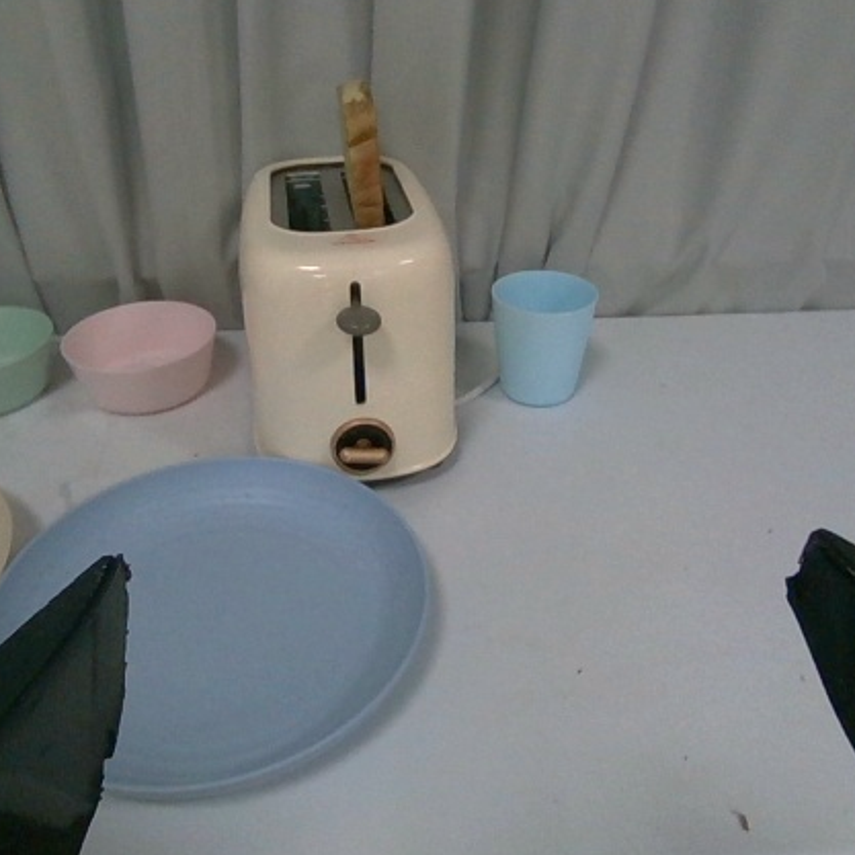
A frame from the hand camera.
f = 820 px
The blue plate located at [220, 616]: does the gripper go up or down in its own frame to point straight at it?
Down
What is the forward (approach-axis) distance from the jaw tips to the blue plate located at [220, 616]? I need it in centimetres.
23.9 centimetres
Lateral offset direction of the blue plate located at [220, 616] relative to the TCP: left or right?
Left
